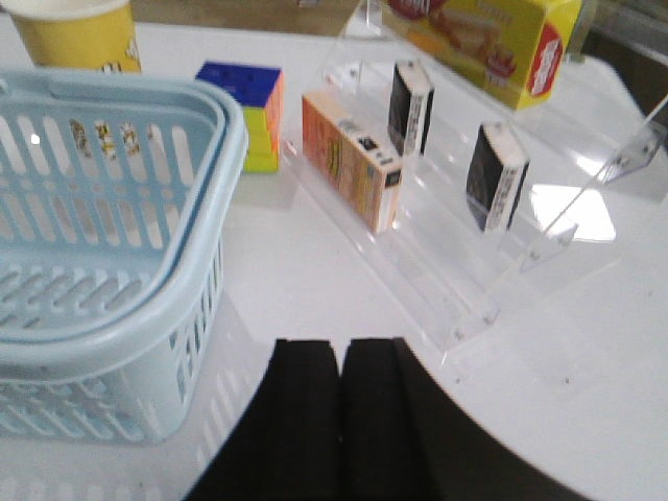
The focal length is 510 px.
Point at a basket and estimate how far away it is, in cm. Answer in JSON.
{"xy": [121, 164], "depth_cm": 39.7}
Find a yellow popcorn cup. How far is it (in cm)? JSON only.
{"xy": [70, 33], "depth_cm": 46.7}
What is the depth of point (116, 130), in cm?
37.8
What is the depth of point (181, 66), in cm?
75.0
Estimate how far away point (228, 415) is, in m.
0.383
